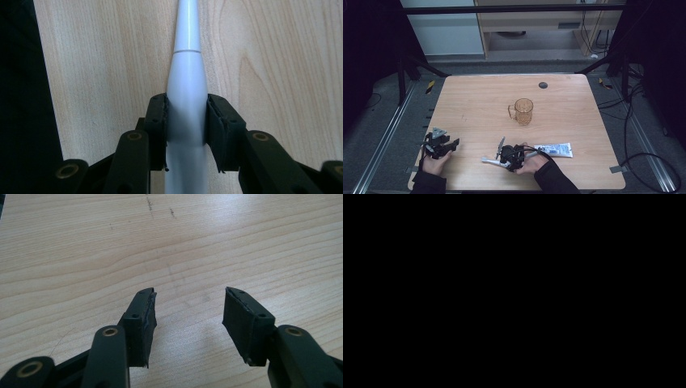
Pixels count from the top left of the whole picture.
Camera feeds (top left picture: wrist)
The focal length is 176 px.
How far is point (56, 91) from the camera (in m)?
0.115
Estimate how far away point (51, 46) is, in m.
0.114
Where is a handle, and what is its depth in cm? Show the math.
Pixel: (187, 108)
Opposite edges: (167, 96), (207, 97)
Size in pixels = sqrt((207 - 167)^2 + (97 - 96)^2) = 40 px
Real size ≈ 2.1 cm
Depth = focal length * real size / size in pixels = 176 * 2.1 / 40 = 9.2 cm
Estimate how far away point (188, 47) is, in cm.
9.0
